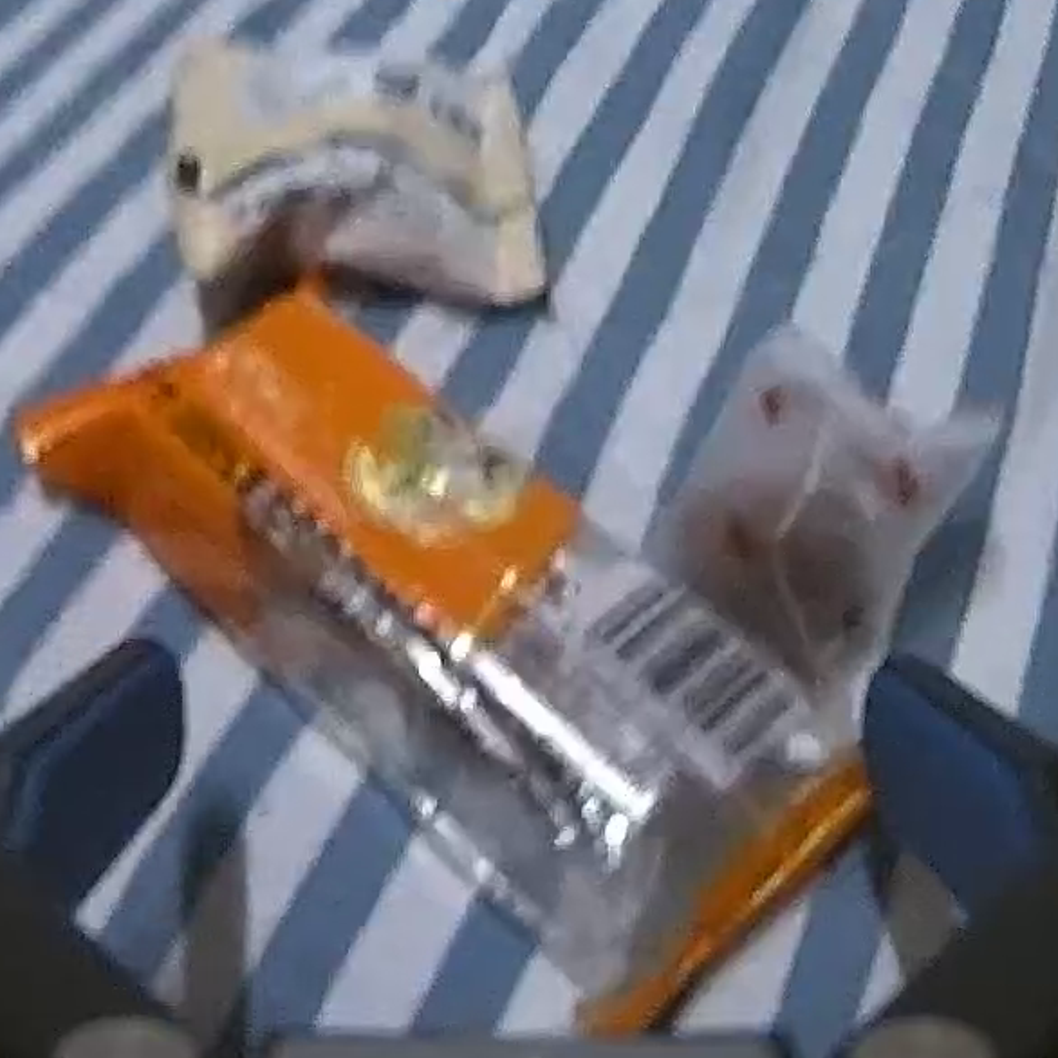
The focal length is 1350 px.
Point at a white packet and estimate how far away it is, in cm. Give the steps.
Location: (363, 185)
Edge pixels: (164, 185), (532, 165)
Apparent span = sqrt((532 - 164)^2 + (185 - 165)^2) = 369 px
Actual span: about 7.0 cm
Depth = focal length * actual span / apparent span = 1350 * 7.0 / 369 = 25.6 cm
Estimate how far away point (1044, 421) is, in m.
0.216
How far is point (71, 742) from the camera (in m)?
0.106
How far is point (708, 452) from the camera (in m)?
0.206
